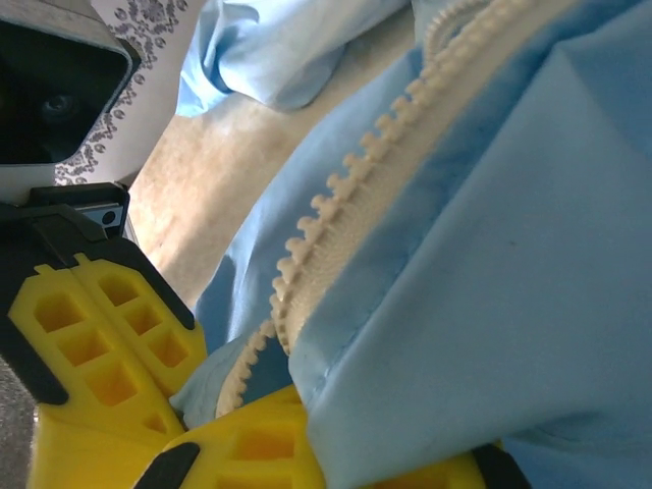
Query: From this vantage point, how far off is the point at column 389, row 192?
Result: 63 mm
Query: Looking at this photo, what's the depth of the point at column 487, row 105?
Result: 62 mm
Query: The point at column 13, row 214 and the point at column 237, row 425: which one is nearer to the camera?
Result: the point at column 237, row 425
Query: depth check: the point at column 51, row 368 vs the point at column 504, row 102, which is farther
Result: the point at column 51, row 368
